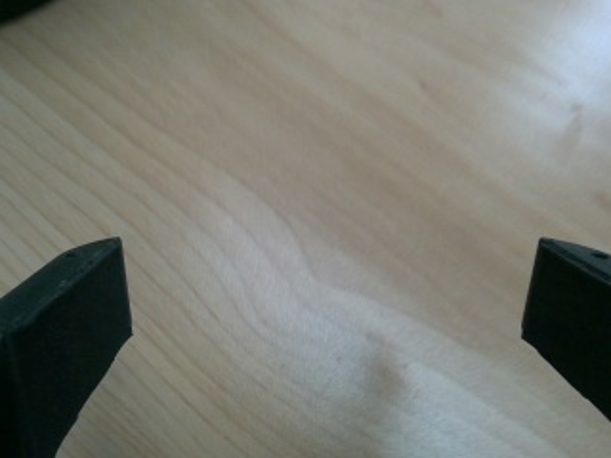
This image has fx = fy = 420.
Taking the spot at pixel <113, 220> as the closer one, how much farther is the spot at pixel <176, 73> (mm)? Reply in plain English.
34 mm farther.
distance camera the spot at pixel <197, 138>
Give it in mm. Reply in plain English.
Looks like 173 mm.
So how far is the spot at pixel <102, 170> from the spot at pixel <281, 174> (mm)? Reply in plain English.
Approximately 72 mm.
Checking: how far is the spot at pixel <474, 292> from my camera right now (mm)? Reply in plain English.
I'd say 158 mm.
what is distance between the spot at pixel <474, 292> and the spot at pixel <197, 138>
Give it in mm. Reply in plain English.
Somewhere around 126 mm.
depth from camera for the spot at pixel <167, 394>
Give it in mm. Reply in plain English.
About 131 mm from the camera.
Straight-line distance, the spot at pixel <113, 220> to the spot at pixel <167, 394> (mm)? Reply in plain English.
My estimate is 67 mm.
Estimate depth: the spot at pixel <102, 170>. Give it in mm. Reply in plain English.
Depth: 162 mm.
